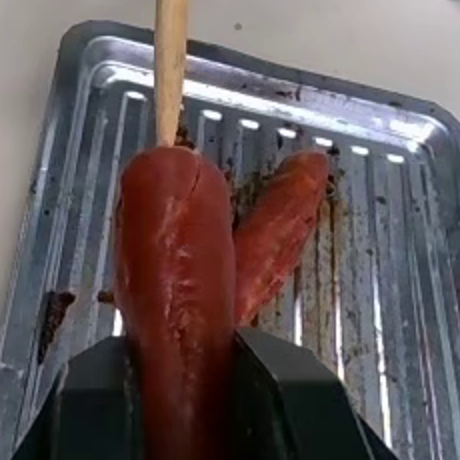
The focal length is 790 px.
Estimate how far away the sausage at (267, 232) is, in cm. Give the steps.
Physical size ≈ 1.7 cm
Edge pixels: (244, 221), (302, 249)
Size in pixels = √((302 - 244)² + (249 - 221)²) = 64 px
Distance from the camera = focal length × physical size / size in pixels = 790 × 1.7 / 64 = 21.0 cm
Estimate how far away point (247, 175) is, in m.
0.228
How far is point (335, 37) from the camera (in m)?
0.277
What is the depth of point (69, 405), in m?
0.074
